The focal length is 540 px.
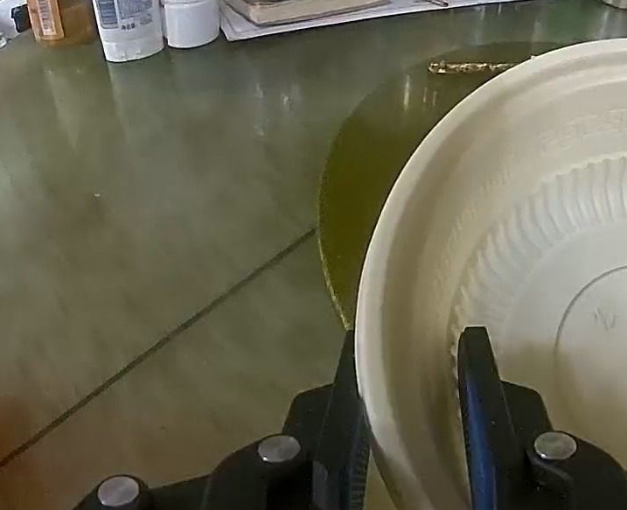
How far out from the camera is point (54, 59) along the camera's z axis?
14.18 inches

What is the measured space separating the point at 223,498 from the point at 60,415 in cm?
15.1

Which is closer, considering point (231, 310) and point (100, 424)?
point (100, 424)

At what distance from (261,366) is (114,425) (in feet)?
0.202

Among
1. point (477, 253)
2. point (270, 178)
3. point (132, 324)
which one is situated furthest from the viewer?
point (270, 178)

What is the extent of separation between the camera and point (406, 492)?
8.4cm

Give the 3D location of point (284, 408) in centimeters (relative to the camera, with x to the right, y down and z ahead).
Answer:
(-1.2, 5.5, 18.9)

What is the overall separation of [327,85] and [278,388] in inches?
7.16

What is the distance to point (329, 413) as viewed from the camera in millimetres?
89

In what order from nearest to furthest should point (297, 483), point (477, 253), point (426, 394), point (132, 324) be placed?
point (297, 483) < point (426, 394) < point (477, 253) < point (132, 324)

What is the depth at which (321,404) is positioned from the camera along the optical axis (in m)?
0.092

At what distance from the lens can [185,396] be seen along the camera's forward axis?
194mm

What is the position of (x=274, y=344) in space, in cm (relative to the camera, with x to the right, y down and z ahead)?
(-1.6, 3.4, 20.7)

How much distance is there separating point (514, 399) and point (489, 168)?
0.191 feet

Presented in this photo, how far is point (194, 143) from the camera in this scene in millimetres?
281

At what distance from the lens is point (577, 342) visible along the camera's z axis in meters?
0.126

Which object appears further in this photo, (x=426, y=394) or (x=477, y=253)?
(x=477, y=253)

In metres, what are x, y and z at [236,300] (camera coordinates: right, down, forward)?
(-0.032, 0.019, 0.221)

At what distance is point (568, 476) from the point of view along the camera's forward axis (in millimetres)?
65

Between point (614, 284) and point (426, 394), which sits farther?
point (614, 284)

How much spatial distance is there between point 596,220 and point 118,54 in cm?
29.7

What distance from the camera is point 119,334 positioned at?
0.212 m

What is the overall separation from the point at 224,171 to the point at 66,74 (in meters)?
0.173
